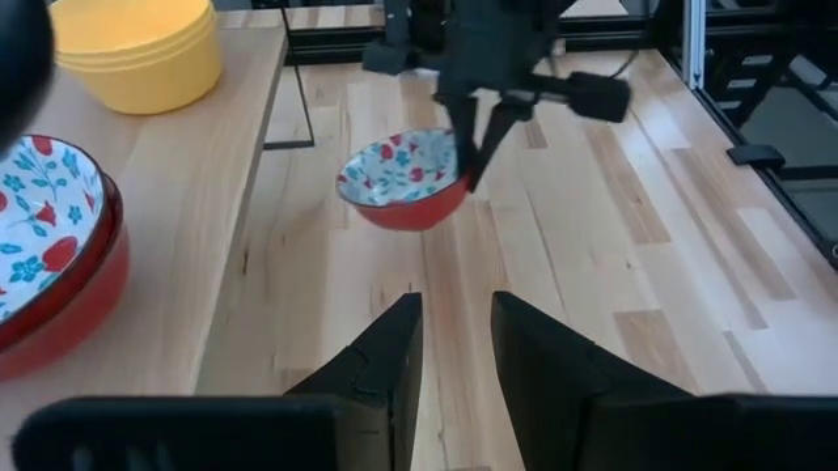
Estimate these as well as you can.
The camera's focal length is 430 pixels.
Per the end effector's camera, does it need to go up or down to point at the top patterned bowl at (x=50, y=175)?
up
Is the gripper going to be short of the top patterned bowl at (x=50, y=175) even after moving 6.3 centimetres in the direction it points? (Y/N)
Y
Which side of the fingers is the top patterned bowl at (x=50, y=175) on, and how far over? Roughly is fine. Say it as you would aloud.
left by nineteen centimetres
